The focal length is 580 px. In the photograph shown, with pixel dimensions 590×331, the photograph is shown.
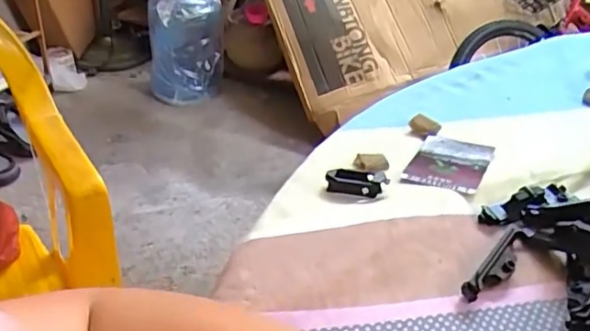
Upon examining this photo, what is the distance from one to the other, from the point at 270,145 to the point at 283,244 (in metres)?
1.76

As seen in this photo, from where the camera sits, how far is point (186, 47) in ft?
7.56

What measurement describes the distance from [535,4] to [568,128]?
6.104ft

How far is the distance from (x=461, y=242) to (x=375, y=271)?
0.08 meters

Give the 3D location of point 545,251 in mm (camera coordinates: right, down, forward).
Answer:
(179, 62, 423)

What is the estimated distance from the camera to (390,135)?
0.56 meters

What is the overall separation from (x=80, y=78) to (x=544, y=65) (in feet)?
7.36

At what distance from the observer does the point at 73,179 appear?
793mm

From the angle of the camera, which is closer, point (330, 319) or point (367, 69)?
point (330, 319)

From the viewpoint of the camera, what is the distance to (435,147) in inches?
20.80

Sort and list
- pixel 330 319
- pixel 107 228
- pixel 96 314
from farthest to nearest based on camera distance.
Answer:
1. pixel 107 228
2. pixel 330 319
3. pixel 96 314

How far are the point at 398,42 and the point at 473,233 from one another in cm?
191.6

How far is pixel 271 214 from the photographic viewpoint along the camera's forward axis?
0.45 metres

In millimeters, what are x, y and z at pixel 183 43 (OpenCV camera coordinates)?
(-448, -493, 2328)

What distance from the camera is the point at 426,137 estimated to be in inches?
21.43

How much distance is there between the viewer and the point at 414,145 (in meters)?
0.54

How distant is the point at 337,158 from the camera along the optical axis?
0.50 m

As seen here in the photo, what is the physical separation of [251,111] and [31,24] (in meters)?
0.98

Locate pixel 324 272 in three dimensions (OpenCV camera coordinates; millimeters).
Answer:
(19, 71, 389)

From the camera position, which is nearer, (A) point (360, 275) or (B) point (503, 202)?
(A) point (360, 275)

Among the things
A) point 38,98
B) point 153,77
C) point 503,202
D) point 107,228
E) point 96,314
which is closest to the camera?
point 96,314

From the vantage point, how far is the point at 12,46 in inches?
38.19

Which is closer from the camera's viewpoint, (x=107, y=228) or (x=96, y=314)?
(x=96, y=314)
